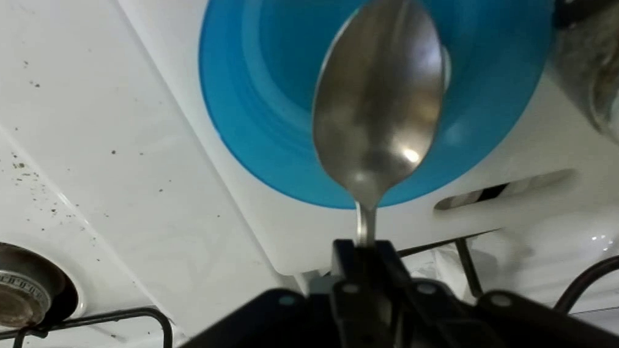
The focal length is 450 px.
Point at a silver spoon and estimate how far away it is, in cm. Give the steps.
Location: (380, 89)
Edge pixels: (313, 104), (433, 134)
Span in the image = sqrt((433 - 313)^2 + (134 - 104)^2) = 124 px
Real span ≈ 4.2 cm
Depth = focal length * real span / span in the image = 450 * 4.2 / 124 = 15.2 cm
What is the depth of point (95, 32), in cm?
20.7
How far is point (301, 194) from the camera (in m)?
0.196
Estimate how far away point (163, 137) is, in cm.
24.1
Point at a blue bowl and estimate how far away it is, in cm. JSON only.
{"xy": [268, 36], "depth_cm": 19.6}
